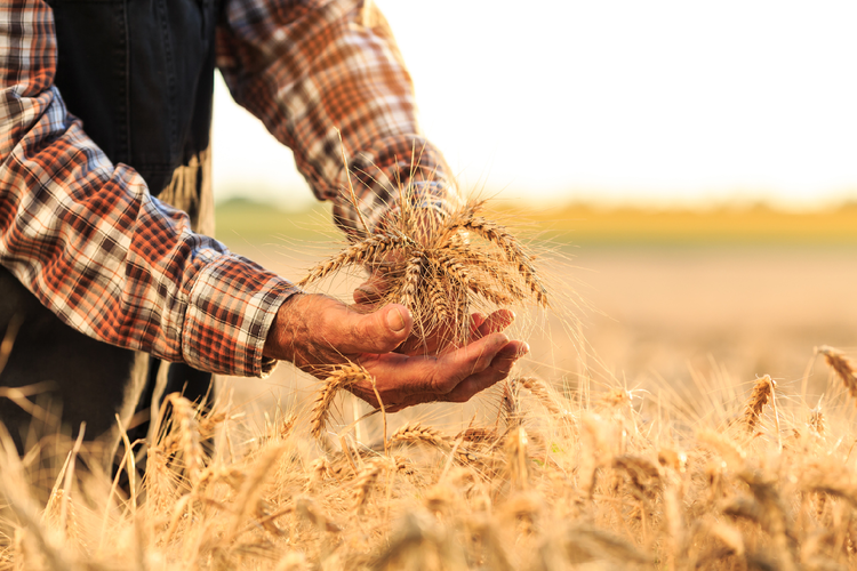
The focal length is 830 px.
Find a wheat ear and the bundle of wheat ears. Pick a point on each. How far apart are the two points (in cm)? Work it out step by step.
Wheat ear: pixel (355, 255), depth ≈ 59.4 cm
Bundle of wheat ears: pixel (442, 265), depth ≈ 58.7 cm
Gap in the image plane ≈ 6.3 cm
Depth gap = 59.4 − 58.7 = 0.7 cm
Straight-line distance = √(gap in the image plane² + depth gap²) = √(6.3² + 0.7²) = 6.3 cm
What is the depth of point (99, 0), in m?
0.732
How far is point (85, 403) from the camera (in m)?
0.758
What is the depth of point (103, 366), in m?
0.760
